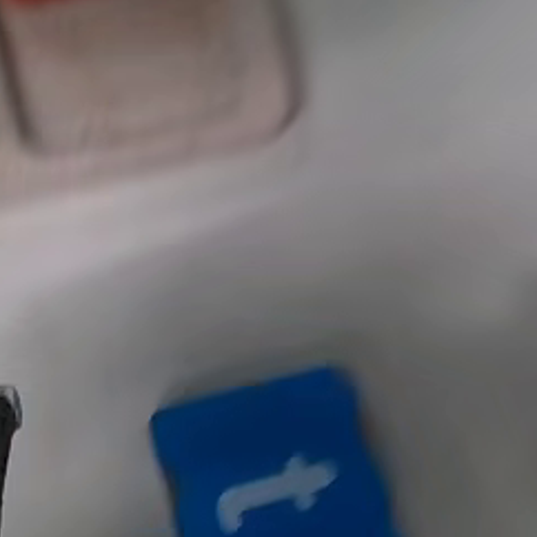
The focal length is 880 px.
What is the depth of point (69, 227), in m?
0.153
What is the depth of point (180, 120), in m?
0.155
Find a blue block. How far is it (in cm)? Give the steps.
Position in the image: (267, 462)
Endpoints: (176, 519), (373, 463)
Apparent size = √((373 − 176)² + (519 − 463)²) = 205 px
True size ≈ 3.2 cm
Distance = focal length × true size / apparent size = 880 × 3.2 / 205 = 13.7 cm
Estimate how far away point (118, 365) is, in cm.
14.9
